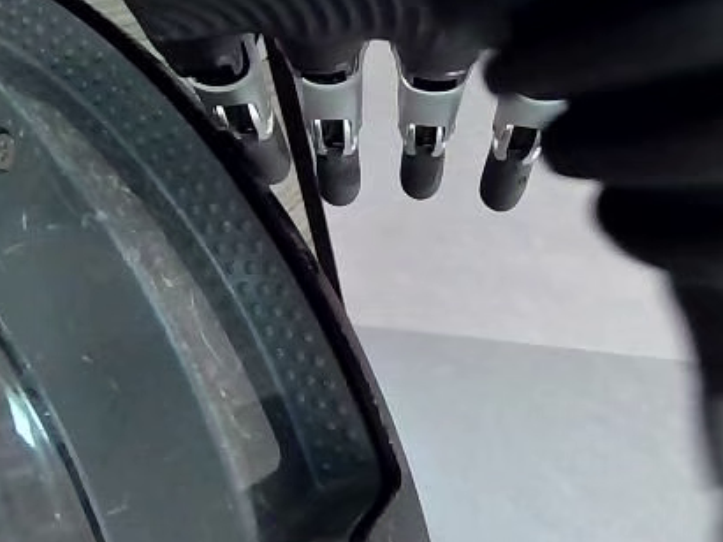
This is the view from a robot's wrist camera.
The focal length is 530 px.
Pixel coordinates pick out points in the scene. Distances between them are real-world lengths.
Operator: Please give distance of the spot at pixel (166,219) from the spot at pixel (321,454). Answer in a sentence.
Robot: The straight-line distance between the spot at pixel (166,219) and the spot at pixel (321,454) is 4.9cm.
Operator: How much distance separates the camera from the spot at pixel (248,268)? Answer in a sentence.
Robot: The z-distance from the camera to the spot at pixel (248,268) is 9.3cm.
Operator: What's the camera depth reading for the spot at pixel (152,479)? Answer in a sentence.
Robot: The distance from the camera to the spot at pixel (152,479) is 9.5cm.
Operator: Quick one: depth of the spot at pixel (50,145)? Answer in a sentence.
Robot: From where the picture was taken, the spot at pixel (50,145) is about 10.6cm away.
